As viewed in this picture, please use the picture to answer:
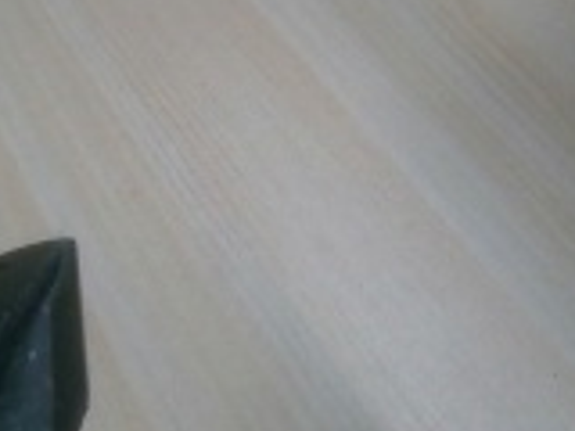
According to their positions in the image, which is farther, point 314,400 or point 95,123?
point 95,123

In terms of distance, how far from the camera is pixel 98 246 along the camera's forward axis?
18.4cm

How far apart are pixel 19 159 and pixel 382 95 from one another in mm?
96

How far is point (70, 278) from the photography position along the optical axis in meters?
0.091

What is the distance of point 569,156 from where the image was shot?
19.5cm

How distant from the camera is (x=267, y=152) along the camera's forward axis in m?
0.199

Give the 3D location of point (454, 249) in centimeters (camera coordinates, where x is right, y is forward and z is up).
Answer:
(3.9, 18.0, -0.8)

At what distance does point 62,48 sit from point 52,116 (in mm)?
26

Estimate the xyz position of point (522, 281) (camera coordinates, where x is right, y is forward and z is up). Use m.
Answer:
(0.053, 0.175, -0.015)

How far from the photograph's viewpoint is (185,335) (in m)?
0.170

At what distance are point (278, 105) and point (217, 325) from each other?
66 millimetres

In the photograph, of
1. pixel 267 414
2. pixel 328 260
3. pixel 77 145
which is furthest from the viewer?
pixel 77 145

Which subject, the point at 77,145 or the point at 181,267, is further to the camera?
the point at 77,145

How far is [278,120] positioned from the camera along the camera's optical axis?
0.671 feet

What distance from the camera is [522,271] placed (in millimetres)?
176

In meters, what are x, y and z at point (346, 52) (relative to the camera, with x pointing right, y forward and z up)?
(0.016, 0.218, 0.045)

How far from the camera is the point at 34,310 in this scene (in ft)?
0.268

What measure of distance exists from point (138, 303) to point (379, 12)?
0.366 feet

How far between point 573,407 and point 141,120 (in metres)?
0.125

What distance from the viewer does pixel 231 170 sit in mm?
196

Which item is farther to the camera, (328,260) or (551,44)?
(551,44)

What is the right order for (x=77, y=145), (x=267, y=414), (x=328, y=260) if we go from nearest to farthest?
(x=267, y=414) → (x=328, y=260) → (x=77, y=145)
